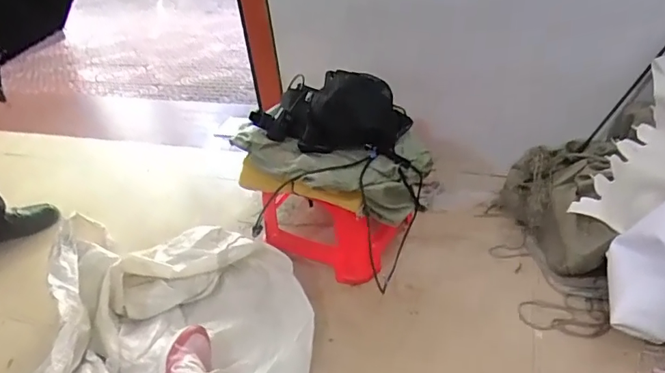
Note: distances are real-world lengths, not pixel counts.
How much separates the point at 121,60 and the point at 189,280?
1.74 meters

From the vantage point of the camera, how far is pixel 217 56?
8.264 feet

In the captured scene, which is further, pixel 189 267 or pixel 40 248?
pixel 40 248

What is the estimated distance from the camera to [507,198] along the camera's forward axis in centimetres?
123.6

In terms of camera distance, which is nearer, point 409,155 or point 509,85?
point 409,155

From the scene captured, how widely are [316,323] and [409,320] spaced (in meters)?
0.20

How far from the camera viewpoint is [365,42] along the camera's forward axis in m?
1.16

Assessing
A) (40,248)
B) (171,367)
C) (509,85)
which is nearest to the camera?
(171,367)

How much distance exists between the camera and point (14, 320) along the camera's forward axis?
3.652ft

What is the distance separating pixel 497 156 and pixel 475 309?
763mm

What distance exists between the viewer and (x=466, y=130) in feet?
5.02

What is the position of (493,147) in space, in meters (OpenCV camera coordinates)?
(0.540, -0.129, 1.651)

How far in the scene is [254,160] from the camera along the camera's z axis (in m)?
1.01

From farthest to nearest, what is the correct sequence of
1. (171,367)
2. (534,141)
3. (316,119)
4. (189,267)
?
1. (534,141)
2. (189,267)
3. (316,119)
4. (171,367)

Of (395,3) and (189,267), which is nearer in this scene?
(395,3)

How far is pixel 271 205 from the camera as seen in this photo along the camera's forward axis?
1149 mm

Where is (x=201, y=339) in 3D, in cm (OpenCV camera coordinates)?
(-24.6, 28.8, 92.5)

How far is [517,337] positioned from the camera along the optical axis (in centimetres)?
100.3

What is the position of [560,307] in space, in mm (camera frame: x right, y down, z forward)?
(481, 254, 1038)

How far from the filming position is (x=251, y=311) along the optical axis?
41.20 inches

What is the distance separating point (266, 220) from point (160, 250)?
0.888 feet

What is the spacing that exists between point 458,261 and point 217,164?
0.79 meters

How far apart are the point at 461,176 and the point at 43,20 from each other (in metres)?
1.20
